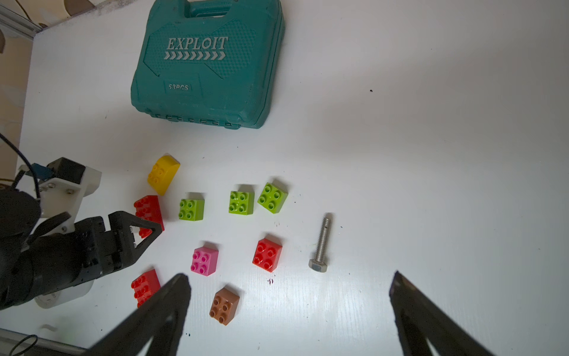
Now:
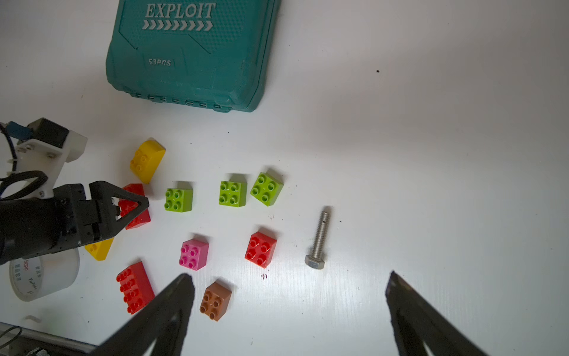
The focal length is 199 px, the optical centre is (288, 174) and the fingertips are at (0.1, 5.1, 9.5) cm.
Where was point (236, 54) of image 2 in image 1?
[245, 79]
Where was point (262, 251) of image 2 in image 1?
[268, 255]
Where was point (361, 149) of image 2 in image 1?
[359, 159]
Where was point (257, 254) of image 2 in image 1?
[264, 259]
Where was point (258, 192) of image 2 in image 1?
[264, 200]
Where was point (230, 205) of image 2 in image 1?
[239, 213]
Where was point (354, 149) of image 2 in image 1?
[352, 158]
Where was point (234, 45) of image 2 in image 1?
[244, 71]
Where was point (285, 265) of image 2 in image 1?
[290, 270]
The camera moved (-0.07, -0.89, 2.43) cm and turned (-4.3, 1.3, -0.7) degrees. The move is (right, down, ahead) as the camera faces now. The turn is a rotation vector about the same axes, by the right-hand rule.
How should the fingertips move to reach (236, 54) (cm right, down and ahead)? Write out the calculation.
Match in image 1: (245, 79)
Lens distortion: small
Corrected for the turn = (245, 79) rotated by (4.3, -1.3, 0.7) degrees = (240, 59)
Shift in y = 59 - 54 = 5 px, too small to triangulate
Depth by eye ~ 24.8 cm
Right of the camera ~ -6.6 cm
Down from the camera ~ -13.9 cm
From the fingertips = (right, down, depth) - fingertips = (-6.6, -13.9, 24.8) - (0.1, 5.1, 9.5) = (-6.7, -19.0, 15.3) cm
Would the fingertips close on that exact spot? no
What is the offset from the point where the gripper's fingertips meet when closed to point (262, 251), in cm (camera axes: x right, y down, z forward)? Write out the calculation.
Match in image 1: (268, 255)
Lens distortion: small
Corrected for the turn = (268, 255) rotated by (4.3, -1.3, 0.7) degrees = (263, 238)
Shift in y = 238 - 251 = -13 px
Pixels from centre = 238 - 174 = 64 px
Depth = (focal length * move down - pixels from centre * move ahead) / shift = (199 * (-0.89) - 64 * 2.43) / (-13) = (-177.11 - 155.52) / (-13) = -332.63 / (-13) = 25.6 cm
Right of the camera ~ -3.5 cm
Down from the camera ~ 9.1 cm
From the fingertips = (right, down, depth) - fingertips = (-3.5, 9.1, 25.6) - (0.1, 5.1, 9.5) = (-3.6, 4.0, 16.1) cm
Would the fingertips close on that exact spot? no
